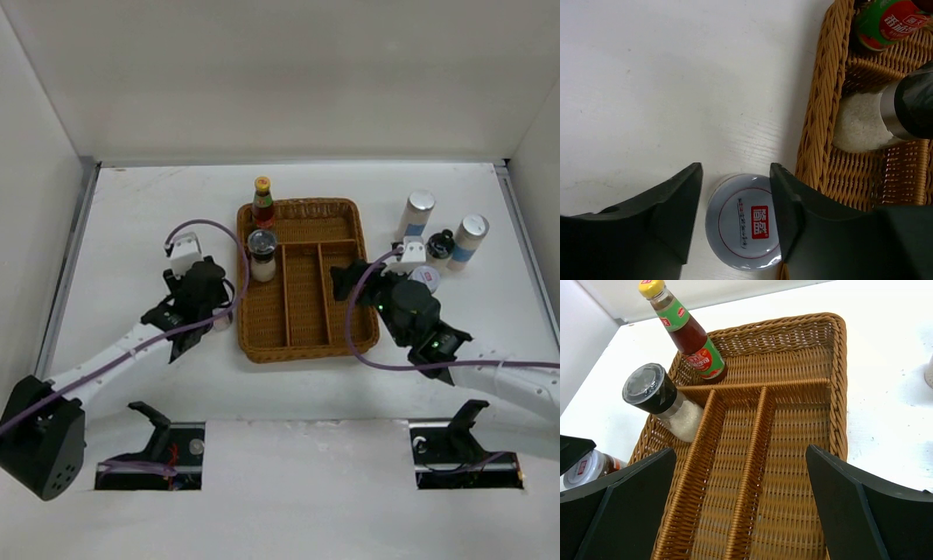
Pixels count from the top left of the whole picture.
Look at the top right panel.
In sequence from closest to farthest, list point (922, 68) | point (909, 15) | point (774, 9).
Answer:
point (922, 68)
point (909, 15)
point (774, 9)

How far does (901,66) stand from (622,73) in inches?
12.88

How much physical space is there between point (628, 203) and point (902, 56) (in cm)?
34.0

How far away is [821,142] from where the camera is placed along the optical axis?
0.196 m

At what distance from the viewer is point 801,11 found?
28.0cm

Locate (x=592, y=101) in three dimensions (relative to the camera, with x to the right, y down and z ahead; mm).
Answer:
(-154, -43, 232)

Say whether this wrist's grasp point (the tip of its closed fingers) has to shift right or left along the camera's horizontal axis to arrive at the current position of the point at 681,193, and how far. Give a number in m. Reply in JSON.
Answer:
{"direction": "left", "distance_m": 0.023}

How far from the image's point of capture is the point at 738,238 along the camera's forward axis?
0.140 metres

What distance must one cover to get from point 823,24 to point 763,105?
12.5 cm

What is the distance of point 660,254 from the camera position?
0.081 meters

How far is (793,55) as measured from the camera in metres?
0.270

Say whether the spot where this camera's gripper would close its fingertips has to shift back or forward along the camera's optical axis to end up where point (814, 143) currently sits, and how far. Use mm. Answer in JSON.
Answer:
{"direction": "forward", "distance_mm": 63}

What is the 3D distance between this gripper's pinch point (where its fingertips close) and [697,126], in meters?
0.109

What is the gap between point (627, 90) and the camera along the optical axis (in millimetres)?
238

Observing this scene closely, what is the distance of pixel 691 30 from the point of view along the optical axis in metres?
0.257

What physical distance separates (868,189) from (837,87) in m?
0.123

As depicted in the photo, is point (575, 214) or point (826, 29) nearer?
point (575, 214)

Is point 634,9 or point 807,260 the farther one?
point 634,9

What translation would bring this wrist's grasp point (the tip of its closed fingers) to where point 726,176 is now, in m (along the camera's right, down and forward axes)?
(-0.012, 0.018, 0.091)

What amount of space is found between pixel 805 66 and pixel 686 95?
5.65 inches

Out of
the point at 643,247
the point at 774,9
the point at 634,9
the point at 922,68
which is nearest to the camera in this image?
the point at 643,247

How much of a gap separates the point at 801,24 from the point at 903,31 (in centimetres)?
11.0

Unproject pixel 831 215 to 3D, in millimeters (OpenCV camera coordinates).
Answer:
(25, 20, 64)

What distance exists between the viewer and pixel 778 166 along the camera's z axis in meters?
0.133

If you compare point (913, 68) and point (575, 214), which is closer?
point (575, 214)

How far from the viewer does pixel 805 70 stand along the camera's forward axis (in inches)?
10.63

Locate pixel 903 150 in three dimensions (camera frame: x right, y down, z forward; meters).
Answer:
(0.167, 0.007, 0.232)
